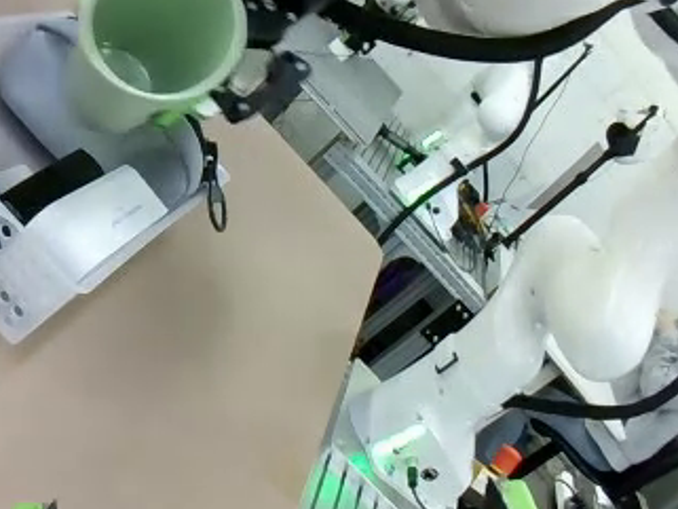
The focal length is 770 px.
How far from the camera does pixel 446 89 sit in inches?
114.94

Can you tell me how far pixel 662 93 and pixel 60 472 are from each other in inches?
111.80

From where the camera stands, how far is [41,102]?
58.2cm

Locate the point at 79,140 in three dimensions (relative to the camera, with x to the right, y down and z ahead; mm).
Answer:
(-208, -94, 588)

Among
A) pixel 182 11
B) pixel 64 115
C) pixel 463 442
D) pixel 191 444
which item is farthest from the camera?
pixel 463 442

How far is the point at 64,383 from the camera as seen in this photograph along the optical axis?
1.498ft

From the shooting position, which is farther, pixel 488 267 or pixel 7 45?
pixel 488 267

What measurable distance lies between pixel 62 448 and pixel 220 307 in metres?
0.263

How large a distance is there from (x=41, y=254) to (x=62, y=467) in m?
0.126

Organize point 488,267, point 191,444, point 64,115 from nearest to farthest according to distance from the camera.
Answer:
1. point 191,444
2. point 64,115
3. point 488,267

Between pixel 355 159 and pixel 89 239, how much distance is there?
1526mm

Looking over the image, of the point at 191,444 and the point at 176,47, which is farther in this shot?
the point at 191,444

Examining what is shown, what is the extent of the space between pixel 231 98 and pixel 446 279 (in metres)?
1.430

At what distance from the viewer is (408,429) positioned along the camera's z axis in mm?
938

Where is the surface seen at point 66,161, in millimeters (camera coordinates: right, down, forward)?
(-196, -69, 527)

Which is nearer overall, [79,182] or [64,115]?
[79,182]

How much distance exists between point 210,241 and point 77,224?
28.1 centimetres

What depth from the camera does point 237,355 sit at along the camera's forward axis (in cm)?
63.7

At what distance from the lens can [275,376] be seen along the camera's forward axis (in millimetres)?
666

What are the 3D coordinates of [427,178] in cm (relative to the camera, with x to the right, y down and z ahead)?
(23.5, -19.8, 199.3)

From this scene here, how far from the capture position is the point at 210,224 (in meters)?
0.756

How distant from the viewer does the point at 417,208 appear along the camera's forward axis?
191.0 centimetres

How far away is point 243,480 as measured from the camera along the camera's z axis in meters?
0.537
